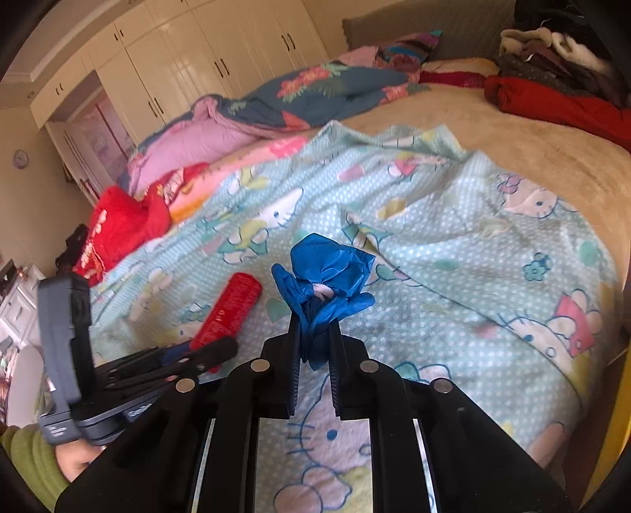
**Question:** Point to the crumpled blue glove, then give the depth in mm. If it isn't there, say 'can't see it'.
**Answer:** [325, 276], 129 mm

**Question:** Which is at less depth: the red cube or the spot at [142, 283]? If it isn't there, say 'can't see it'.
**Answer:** can't see it

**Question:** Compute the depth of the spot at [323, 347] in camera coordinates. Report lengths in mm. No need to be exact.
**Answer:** 112 mm

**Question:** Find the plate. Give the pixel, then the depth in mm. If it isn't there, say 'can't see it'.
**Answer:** can't see it

